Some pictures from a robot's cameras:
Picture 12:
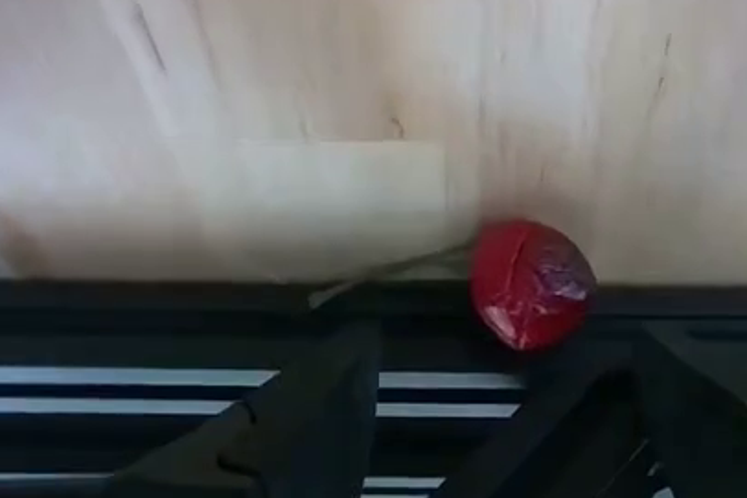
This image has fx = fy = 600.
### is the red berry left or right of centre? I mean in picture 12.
right

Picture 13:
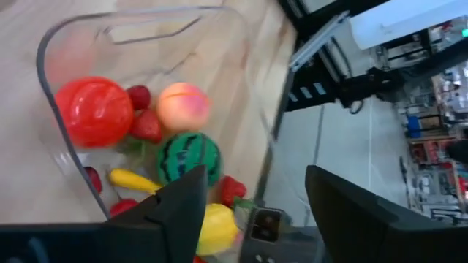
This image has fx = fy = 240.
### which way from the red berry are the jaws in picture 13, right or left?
right

